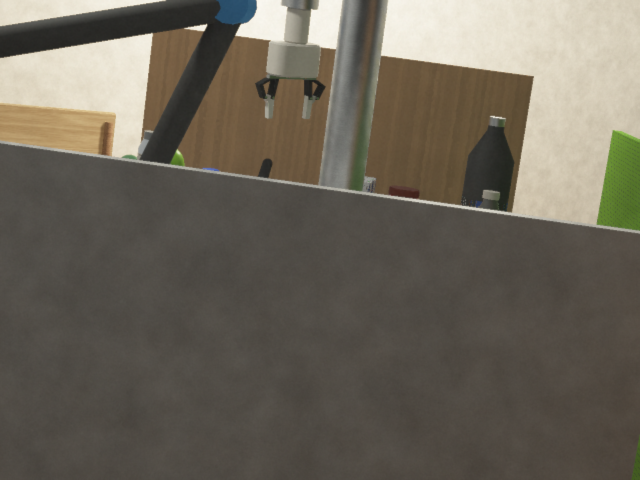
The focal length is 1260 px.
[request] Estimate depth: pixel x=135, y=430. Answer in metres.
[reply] 1.30m or so.
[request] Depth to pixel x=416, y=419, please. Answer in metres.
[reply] About 1.28m.
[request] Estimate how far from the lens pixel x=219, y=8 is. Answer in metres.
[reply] Pixel x=219, y=8 sits about 1.89m away.
